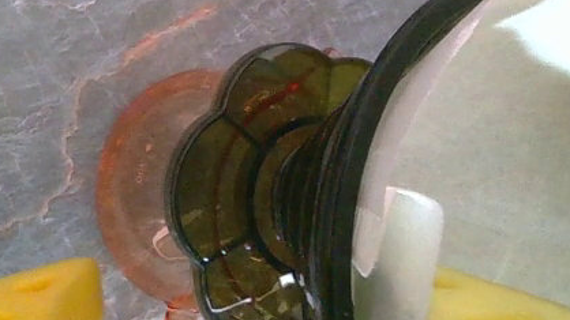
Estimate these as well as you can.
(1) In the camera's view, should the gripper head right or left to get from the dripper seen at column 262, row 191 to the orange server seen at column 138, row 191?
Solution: left
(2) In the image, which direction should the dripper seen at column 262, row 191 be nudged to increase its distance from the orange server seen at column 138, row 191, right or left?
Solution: right
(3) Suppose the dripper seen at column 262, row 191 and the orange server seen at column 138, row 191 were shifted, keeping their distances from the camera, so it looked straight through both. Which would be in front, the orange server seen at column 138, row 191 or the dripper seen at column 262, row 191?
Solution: the dripper
